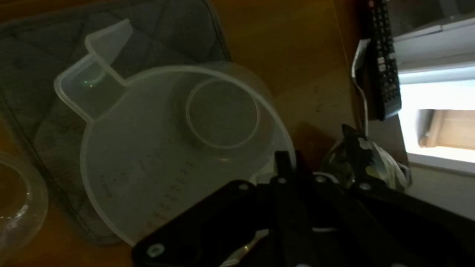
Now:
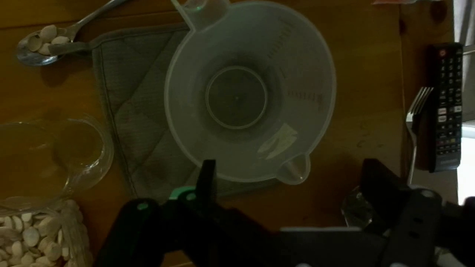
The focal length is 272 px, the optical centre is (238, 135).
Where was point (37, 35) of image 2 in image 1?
out of view
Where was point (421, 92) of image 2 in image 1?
[360, 45]
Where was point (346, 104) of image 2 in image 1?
[298, 70]
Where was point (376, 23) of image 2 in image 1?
out of view
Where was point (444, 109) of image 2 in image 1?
[382, 59]
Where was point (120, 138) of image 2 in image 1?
[50, 169]
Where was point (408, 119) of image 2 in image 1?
[353, 75]
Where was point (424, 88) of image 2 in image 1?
[362, 40]
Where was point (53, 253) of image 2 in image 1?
out of view
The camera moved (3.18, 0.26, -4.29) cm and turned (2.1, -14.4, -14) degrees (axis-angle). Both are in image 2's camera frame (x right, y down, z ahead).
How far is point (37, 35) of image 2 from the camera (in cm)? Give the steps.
Match in image 1: out of view, so can't triangulate
Depth: about 28.3 cm
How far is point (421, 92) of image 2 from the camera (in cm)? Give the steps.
Match in image 1: (360, 45)
Lens distortion: small
Corrected for the turn = (360, 45) rotated by (-2.1, 14.4, 14) degrees = (474, 88)
Shift in x = 474 - 421 = 53 px
Pixels from centre = 474 - 238 = 236 px
Depth = (focal length * move right - pixels from centre * move ahead) / shift = (272 * 3.18 - 236 * (-4.29)) / 53 = (864.96 - (-1012.44)) / 53 = 1877.4 / 53 = 35.4 cm
